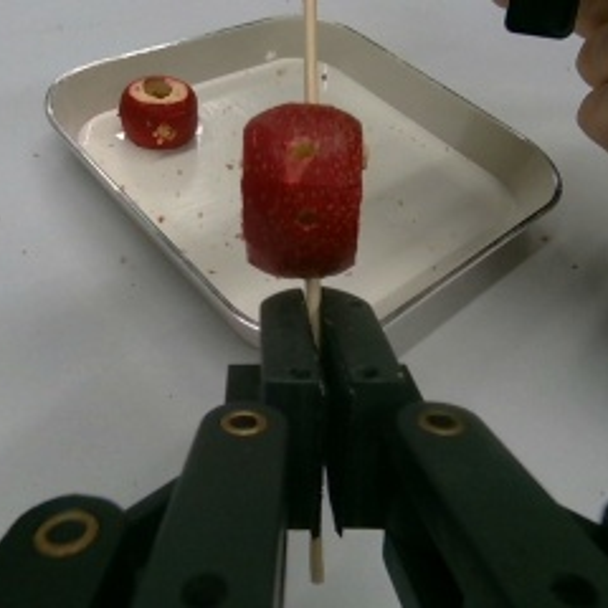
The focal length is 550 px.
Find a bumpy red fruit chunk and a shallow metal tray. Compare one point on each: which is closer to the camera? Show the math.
Bumpy red fruit chunk: at (302, 155), depth: about 7.6 cm
Shallow metal tray: at (459, 178), depth: about 22.0 cm
Comparison: 7.6 < 22.0
Closer to the camera: bumpy red fruit chunk
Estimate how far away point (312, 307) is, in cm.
9.0
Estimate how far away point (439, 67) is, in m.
0.284
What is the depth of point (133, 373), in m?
0.150
